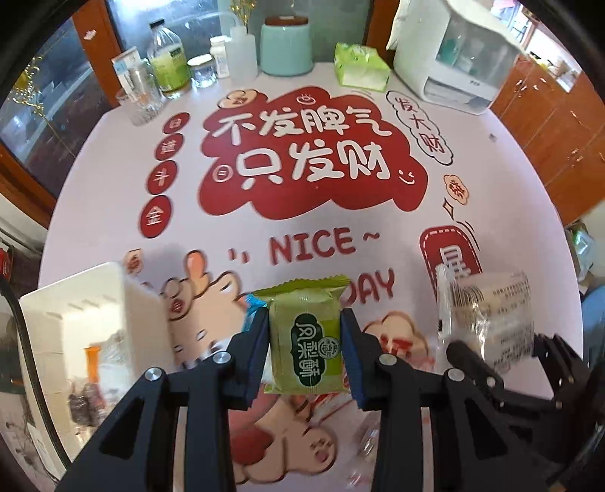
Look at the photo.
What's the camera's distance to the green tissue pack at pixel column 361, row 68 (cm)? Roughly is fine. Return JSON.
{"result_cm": 32}

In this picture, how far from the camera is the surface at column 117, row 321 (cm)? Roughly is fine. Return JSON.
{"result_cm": 20}

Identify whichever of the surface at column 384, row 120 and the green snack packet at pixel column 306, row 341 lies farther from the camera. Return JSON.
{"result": "surface at column 384, row 120"}

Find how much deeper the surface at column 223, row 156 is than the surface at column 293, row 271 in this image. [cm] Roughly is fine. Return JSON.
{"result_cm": 5}

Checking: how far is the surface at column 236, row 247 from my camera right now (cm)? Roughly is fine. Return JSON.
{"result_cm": 24}

